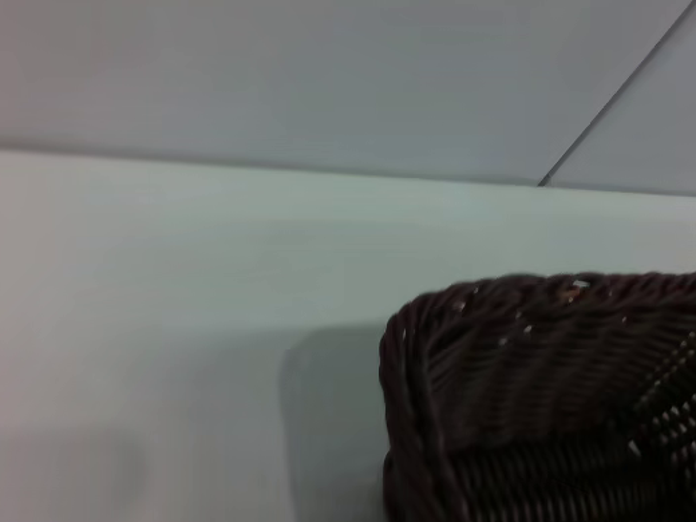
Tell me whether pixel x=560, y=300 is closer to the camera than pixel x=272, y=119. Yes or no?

yes

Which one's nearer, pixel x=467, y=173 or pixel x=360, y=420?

pixel x=360, y=420

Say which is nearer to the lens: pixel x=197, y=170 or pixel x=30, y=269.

pixel x=30, y=269

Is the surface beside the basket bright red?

No, it's white or pale grey.

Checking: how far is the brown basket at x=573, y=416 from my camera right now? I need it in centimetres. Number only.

44.9

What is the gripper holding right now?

No gripper can be seen in the photo, so I can't tell whether it is holding anything.

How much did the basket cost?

The photo doesn't show a price, so I can't tell what it cost.

